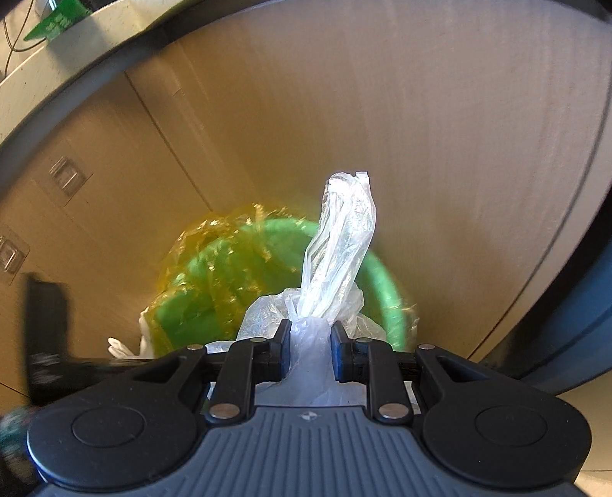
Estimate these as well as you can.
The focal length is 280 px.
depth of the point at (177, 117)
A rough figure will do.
Seen from the camera, the point at (177, 117) lies at a depth of 12 inches.

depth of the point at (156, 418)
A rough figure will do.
Seen from the camera, the point at (156, 418) lies at a depth of 2 inches.

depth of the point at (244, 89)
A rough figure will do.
Seen from the camera, the point at (244, 89) lies at a depth of 10 inches.

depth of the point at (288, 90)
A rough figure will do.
Seen from the camera, the point at (288, 90) lies at a depth of 9 inches.

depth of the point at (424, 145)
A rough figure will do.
Seen from the camera, the point at (424, 145) lies at a depth of 8 inches.

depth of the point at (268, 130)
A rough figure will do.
Seen from the camera, the point at (268, 130) lies at a depth of 11 inches.

